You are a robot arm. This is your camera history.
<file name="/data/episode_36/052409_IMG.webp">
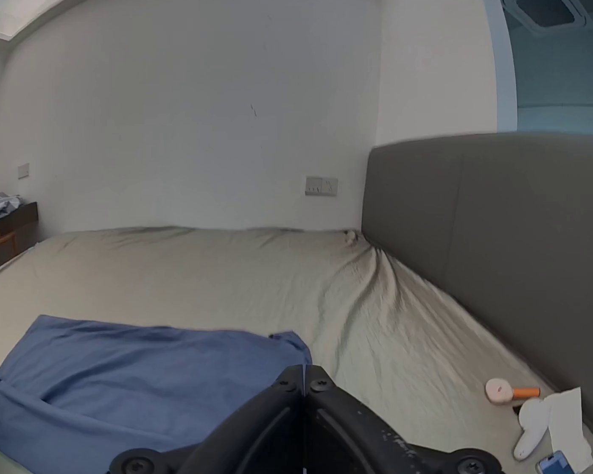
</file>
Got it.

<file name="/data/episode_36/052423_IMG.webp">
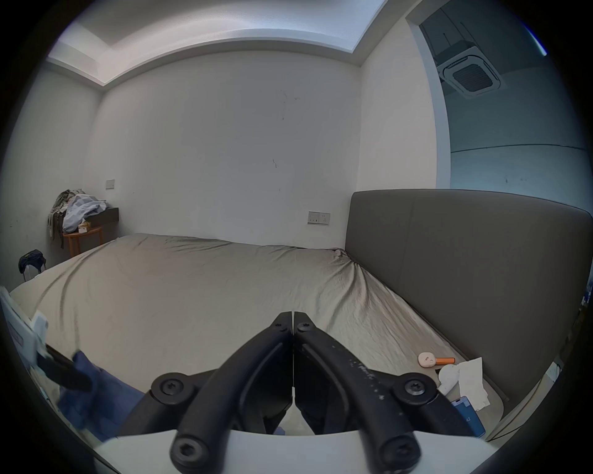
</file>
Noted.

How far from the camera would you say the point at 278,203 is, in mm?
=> 1338 millimetres
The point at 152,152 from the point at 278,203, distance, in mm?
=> 1280 millimetres
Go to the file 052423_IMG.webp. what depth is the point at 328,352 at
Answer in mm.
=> 64 millimetres
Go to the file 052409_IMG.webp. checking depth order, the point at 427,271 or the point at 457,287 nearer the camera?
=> The point at 457,287
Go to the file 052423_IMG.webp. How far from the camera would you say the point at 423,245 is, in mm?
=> 567 millimetres
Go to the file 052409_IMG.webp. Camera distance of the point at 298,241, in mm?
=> 1125 millimetres
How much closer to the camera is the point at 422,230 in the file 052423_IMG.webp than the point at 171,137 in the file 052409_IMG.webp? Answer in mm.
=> 553 millimetres
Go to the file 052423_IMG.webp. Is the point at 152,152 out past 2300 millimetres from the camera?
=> No
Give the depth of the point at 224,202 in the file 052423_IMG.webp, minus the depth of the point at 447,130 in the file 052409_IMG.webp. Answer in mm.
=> 600 millimetres
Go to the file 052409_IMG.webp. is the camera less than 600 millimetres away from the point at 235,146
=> No
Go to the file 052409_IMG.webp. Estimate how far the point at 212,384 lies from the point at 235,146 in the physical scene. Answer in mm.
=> 1151 millimetres
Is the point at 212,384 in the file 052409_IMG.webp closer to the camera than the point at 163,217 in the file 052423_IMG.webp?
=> Yes
